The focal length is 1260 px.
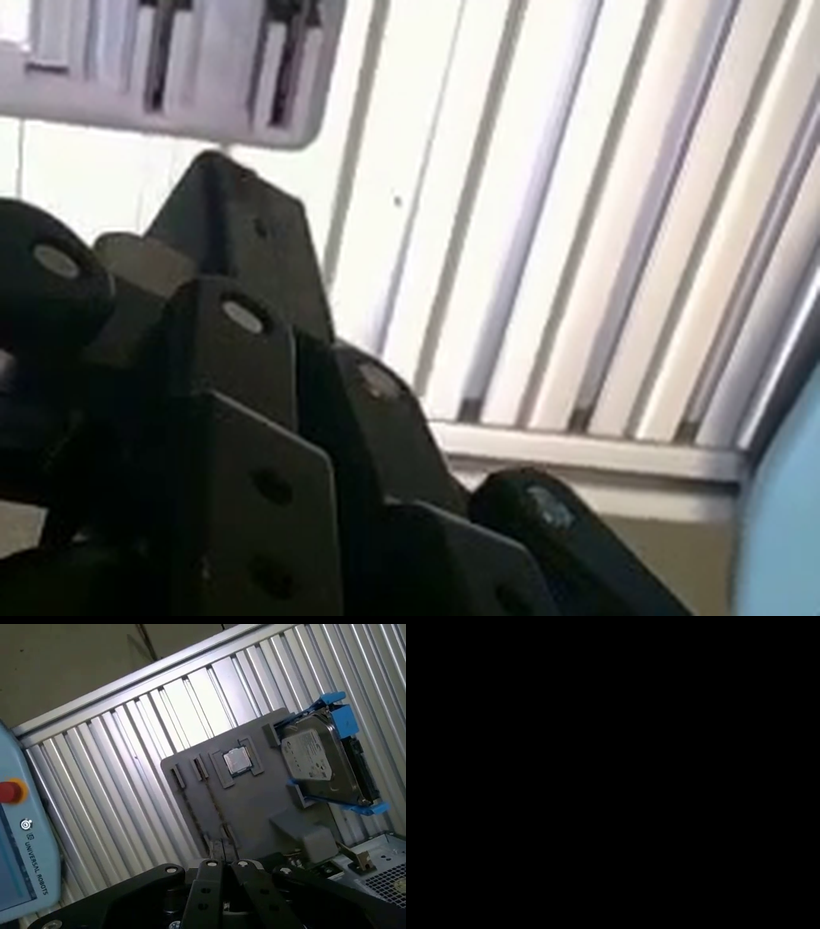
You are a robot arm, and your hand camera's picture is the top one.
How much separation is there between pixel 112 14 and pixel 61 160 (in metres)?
0.056

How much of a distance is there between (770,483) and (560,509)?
0.347 meters

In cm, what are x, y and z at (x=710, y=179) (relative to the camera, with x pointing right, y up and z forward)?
(9.3, 4.1, 41.7)

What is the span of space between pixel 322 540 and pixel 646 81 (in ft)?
1.068

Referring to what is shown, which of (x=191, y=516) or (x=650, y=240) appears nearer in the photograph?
(x=191, y=516)

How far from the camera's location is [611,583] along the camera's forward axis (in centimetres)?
11.3

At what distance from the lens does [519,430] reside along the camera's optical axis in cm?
46.2

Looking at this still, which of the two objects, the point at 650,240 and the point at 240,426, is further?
the point at 650,240

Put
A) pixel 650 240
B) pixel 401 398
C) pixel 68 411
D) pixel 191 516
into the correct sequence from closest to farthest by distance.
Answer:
1. pixel 191 516
2. pixel 68 411
3. pixel 401 398
4. pixel 650 240

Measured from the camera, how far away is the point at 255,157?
390 millimetres

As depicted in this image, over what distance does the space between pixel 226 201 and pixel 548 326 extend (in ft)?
0.989

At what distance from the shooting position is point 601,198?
41.6cm

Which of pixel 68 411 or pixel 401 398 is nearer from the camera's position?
pixel 68 411

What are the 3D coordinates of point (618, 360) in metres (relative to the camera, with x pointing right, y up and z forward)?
(0.070, -0.018, 0.451)

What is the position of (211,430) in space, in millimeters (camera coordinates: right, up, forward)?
(-15, -9, 93)

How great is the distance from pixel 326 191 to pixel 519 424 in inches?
4.67

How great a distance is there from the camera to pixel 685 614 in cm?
11.5

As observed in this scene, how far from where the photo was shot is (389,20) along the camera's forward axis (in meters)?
0.371

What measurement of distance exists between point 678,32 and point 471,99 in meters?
0.063

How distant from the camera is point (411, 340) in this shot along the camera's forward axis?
436 millimetres

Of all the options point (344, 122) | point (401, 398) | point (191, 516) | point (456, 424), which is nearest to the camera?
point (191, 516)

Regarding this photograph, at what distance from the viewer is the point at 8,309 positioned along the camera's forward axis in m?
0.099

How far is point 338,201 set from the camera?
1.322 ft
